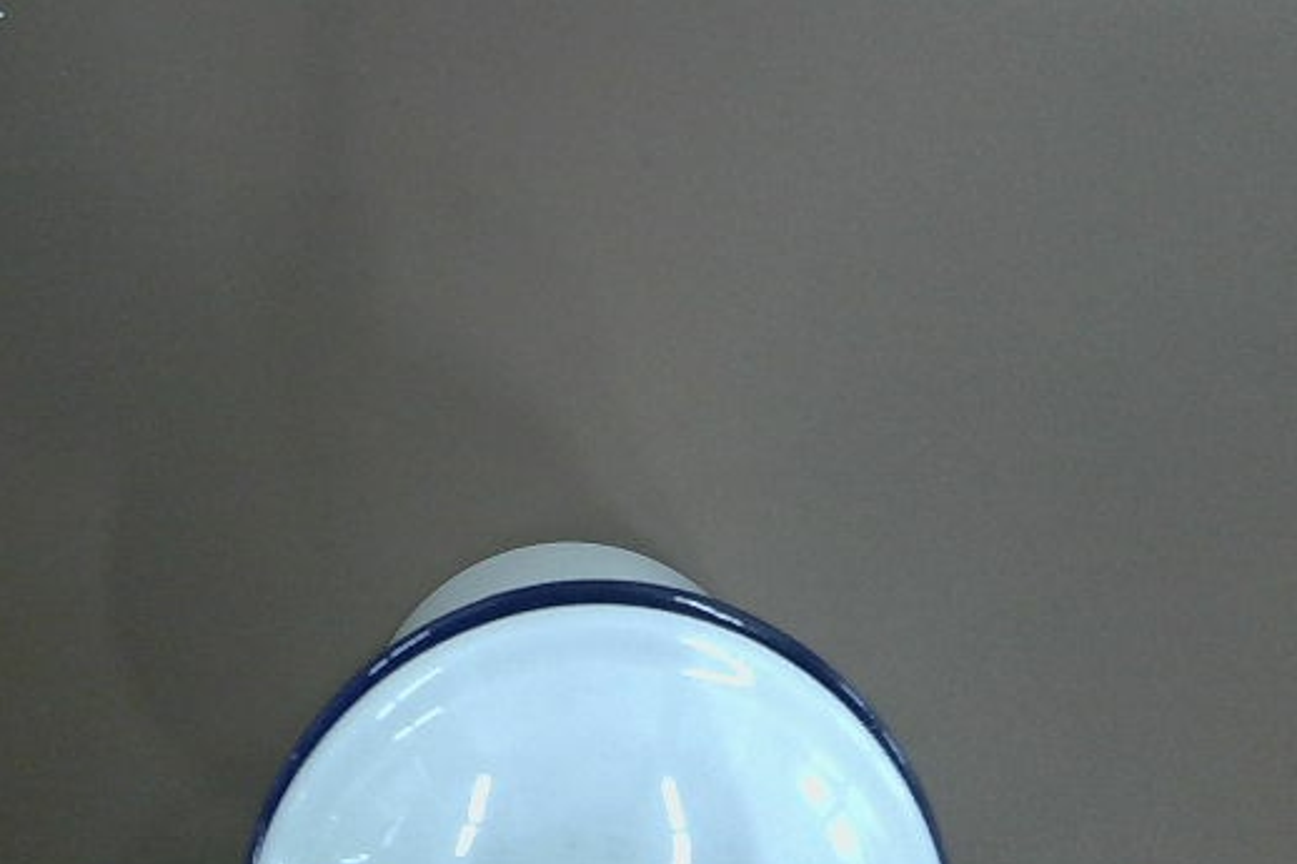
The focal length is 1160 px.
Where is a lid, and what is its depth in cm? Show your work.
Position in the image: (597, 760)
Endpoints: (294, 760), (902, 760)
Size in pixels = 902 - 294 = 608 px
True size ≈ 9.2 cm
Distance from the camera = focal length × true size / size in pixels = 1160 × 9.2 / 608 = 17.6 cm
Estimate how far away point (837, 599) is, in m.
0.281
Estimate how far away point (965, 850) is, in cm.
28.0
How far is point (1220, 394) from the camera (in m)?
0.285
